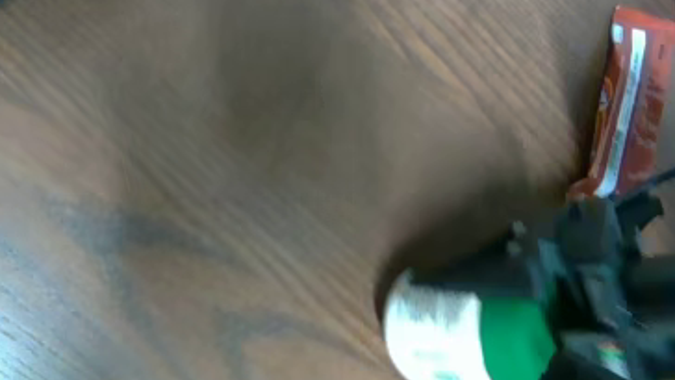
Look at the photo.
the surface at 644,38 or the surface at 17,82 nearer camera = The surface at 17,82
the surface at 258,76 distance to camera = 37 centimeters
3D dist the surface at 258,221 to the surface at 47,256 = 12 centimeters
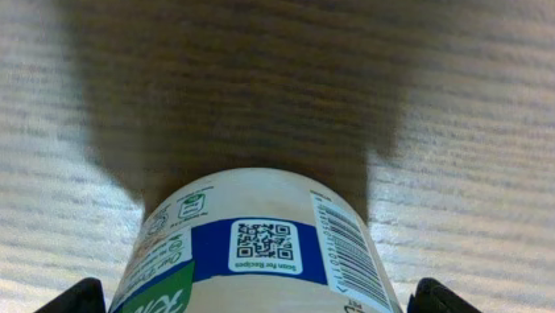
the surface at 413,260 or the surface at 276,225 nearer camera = The surface at 276,225
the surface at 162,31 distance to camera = 9 centimeters
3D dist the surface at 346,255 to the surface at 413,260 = 6 centimeters
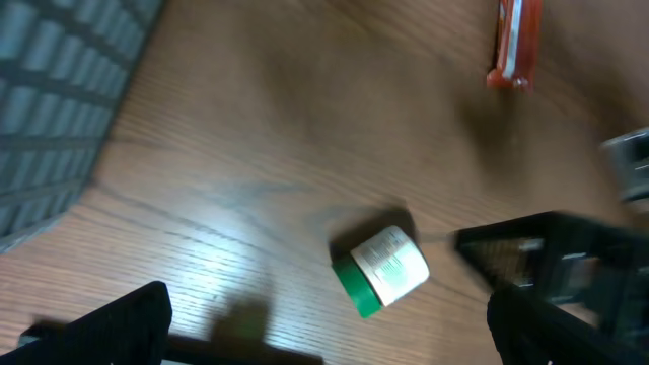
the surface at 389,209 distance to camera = 38 centimeters
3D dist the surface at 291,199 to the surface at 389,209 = 12 centimeters
